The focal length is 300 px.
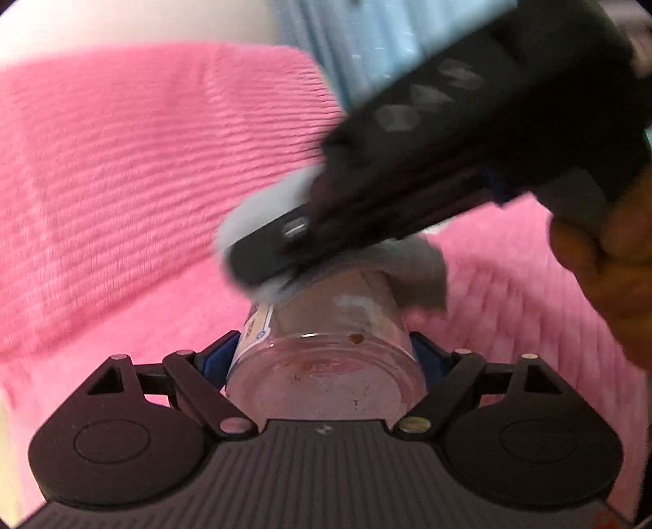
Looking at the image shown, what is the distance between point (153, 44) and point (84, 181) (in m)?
0.324

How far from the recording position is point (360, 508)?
0.124 ft

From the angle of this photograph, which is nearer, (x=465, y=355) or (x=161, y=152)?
(x=465, y=355)

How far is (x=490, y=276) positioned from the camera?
0.786 ft

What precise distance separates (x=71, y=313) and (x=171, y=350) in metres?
0.200

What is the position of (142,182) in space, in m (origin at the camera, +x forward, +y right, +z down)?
(0.355, -0.257, -0.116)

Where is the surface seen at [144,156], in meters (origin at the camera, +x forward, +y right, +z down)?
(0.356, -0.261, -0.157)

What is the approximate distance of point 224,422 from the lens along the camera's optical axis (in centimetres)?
6.1

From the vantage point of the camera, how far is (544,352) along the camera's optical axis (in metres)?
0.147

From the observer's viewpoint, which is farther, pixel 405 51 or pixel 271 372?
pixel 405 51

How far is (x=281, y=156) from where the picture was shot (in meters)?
0.555

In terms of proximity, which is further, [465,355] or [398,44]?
[398,44]

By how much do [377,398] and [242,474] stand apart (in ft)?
0.214

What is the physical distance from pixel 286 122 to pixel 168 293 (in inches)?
16.72

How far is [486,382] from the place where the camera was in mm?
85

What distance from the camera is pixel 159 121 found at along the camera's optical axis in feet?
1.227

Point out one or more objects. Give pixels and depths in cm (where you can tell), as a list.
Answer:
- clear glass jar (327,345)
- pink ribbed blanket (142,182): 35.5 cm
- grey cloth (419,272)

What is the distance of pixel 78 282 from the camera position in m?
0.292
